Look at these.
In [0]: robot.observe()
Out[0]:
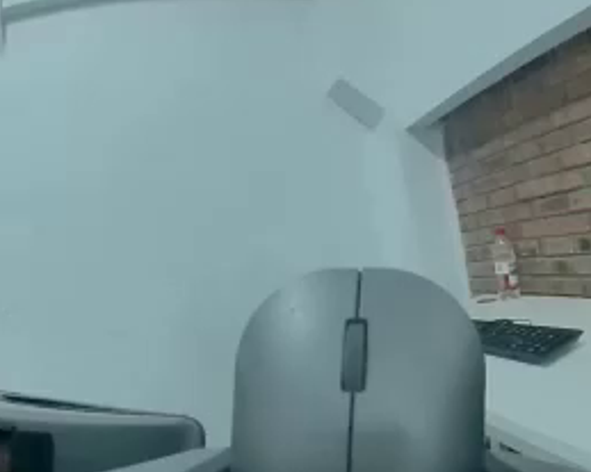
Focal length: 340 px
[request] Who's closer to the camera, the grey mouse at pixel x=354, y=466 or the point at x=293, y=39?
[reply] the grey mouse at pixel x=354, y=466
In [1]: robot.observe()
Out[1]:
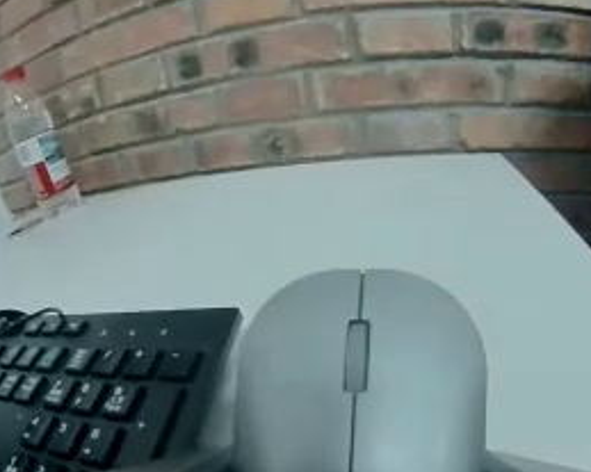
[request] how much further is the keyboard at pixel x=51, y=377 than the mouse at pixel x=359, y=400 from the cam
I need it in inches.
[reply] 3.1 in
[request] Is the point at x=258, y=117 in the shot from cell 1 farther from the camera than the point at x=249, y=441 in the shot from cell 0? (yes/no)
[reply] yes
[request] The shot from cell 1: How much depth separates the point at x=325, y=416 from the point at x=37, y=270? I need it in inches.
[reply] 11.2 in
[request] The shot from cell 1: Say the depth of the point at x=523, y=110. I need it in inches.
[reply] 14.3 in
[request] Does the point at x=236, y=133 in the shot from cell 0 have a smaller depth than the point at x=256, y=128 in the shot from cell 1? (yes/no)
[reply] no
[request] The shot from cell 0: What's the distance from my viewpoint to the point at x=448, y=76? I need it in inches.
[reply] 37.7 in
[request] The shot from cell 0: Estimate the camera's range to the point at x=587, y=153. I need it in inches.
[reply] 27.1 in
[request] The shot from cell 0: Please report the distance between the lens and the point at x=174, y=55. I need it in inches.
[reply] 46.1 in
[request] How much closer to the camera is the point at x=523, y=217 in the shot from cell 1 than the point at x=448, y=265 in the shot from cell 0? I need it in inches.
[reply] 37.6 in
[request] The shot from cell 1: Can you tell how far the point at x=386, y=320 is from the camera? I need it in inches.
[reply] 2.9 in
